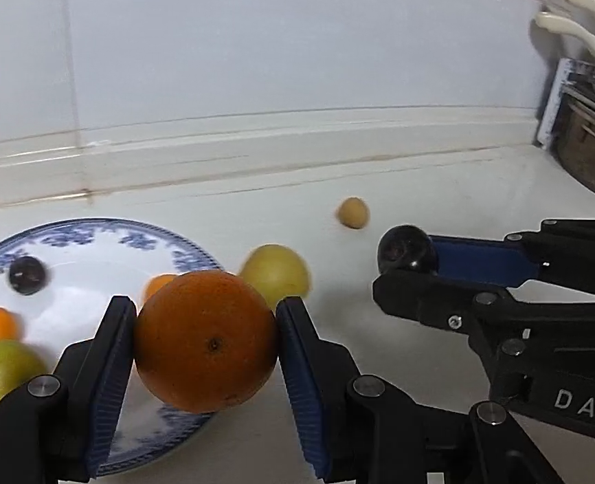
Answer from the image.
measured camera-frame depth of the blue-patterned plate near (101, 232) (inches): 12.3
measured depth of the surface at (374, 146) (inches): 19.4
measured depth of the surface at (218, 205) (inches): 15.2
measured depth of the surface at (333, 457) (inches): 2.9
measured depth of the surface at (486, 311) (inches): 5.0
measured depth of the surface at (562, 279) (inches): 6.3
